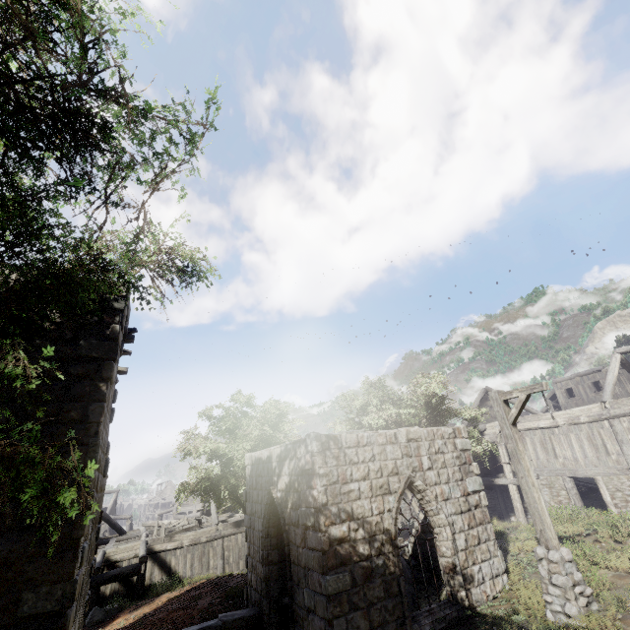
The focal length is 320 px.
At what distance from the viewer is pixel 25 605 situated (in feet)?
15.9

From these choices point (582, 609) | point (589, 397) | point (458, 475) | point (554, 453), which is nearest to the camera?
point (582, 609)

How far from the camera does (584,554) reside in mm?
9219

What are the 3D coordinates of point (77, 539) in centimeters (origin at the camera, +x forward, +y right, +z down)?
(543, -410, 388)

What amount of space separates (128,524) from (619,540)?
149 ft

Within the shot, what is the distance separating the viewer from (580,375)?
2961cm

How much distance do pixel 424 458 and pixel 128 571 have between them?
19.1m

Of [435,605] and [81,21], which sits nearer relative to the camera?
[81,21]

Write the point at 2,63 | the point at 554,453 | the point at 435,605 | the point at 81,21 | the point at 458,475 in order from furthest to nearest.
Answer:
the point at 554,453 > the point at 458,475 > the point at 435,605 > the point at 2,63 > the point at 81,21

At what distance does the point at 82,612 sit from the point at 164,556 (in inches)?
611

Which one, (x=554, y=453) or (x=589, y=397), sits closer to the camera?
(x=554, y=453)

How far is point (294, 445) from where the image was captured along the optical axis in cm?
912

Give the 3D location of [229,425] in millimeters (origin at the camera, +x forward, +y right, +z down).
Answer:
(17250, -4663, 6064)

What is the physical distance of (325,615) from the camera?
6.78 m

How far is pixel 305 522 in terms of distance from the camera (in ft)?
26.0

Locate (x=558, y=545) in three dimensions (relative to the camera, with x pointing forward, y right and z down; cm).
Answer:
(712, 551, 522)

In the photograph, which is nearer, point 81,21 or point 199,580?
point 81,21

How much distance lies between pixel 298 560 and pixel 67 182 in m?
9.38

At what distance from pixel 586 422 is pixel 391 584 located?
50.4ft

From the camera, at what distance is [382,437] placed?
9258 millimetres

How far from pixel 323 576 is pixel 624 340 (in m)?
94.5

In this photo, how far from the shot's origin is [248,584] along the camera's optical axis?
430 inches

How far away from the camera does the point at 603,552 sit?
9.59 metres
